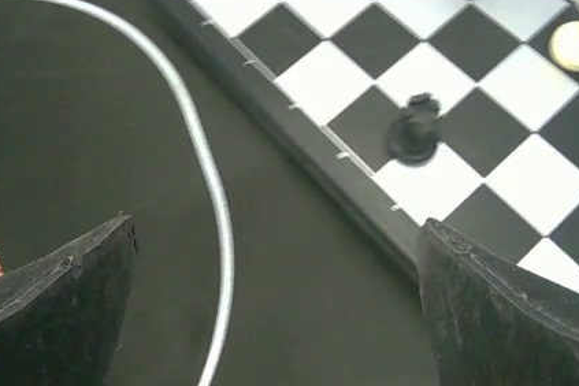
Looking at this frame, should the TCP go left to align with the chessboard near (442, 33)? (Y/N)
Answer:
N.
